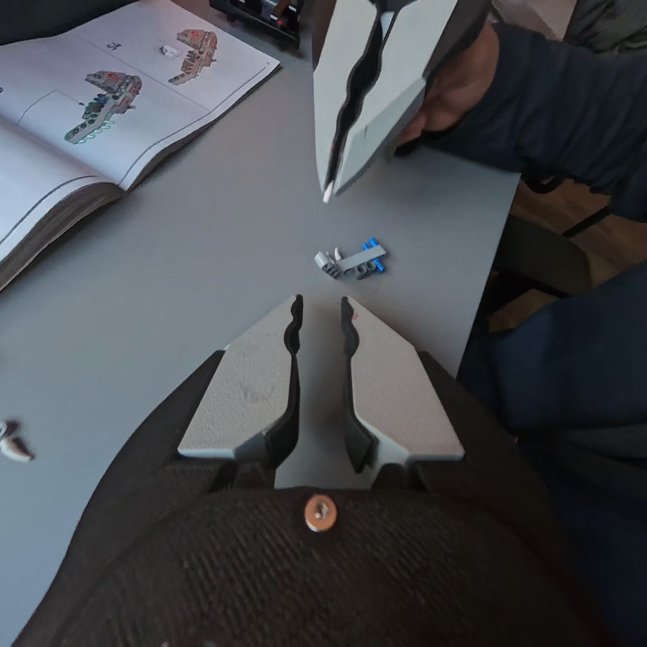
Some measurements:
> Which has the larger depth value, the spot at pixel (642, 598) or the spot at pixel (449, 263)?
Ranking the spot at pixel (642, 598) and the spot at pixel (449, 263) by depth, the farther comes out as the spot at pixel (449, 263).
> distance from the spot at pixel (642, 178) to the spot at pixel (287, 334)?
The direct distance between the spot at pixel (642, 178) and the spot at pixel (287, 334) works out to 38.1 centimeters.
> For the spot at pixel (556, 394) and the spot at pixel (264, 452), how much farther from the camera is the first?
Depth-wise, the spot at pixel (556, 394) exceeds the spot at pixel (264, 452) by 13.0 centimeters.
